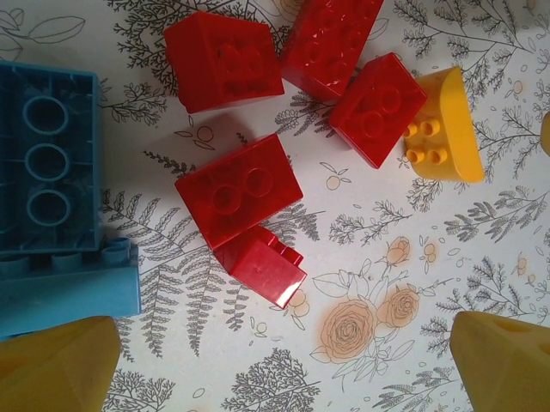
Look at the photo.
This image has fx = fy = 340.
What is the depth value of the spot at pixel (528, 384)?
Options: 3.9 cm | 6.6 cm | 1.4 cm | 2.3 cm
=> 6.6 cm
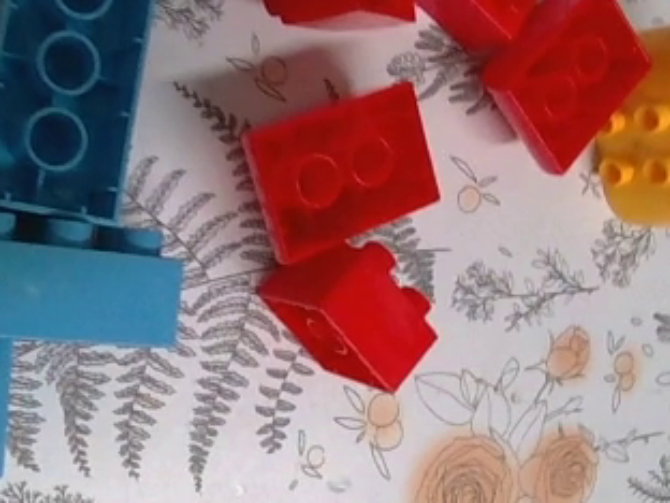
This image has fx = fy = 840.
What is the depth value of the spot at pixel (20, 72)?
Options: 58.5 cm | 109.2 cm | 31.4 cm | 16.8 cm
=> 16.8 cm
